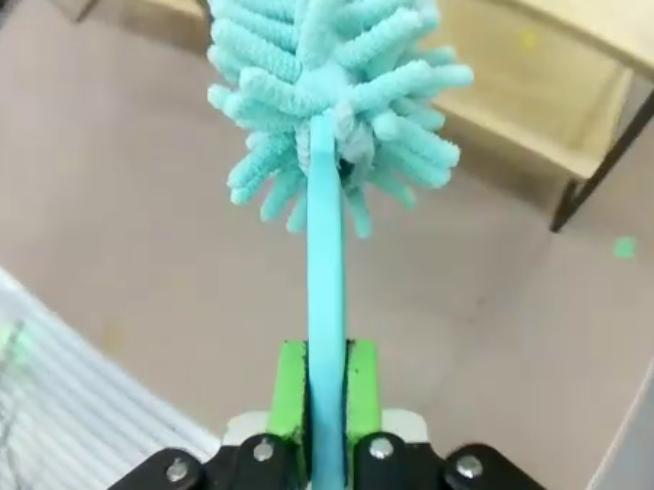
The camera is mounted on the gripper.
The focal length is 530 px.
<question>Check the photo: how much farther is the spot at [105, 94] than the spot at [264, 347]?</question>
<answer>The gap is 12.6 centimetres.</answer>
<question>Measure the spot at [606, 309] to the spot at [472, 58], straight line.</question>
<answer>Around 31.4 centimetres.</answer>
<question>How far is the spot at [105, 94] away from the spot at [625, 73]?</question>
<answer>The distance is about 68.8 centimetres.</answer>
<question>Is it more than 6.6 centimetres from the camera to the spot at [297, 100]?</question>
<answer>yes</answer>
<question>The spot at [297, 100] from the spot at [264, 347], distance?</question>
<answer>Approximately 46.8 centimetres.</answer>
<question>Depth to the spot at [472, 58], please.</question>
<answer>About 45.6 centimetres.</answer>
